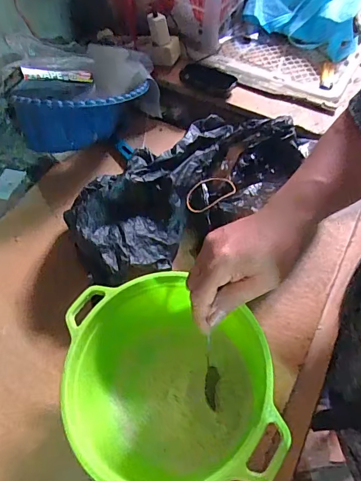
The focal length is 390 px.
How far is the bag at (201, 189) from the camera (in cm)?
59.5
